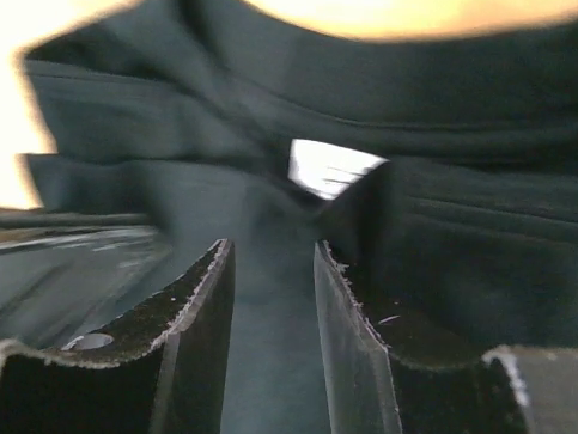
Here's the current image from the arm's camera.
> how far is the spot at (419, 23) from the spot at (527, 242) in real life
75 mm
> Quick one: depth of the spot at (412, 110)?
150 mm
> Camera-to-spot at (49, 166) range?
253 mm
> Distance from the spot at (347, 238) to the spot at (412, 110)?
46 mm
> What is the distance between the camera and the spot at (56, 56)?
234 mm
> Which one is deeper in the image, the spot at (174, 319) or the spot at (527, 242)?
The spot at (527, 242)
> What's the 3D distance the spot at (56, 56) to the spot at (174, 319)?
204 mm
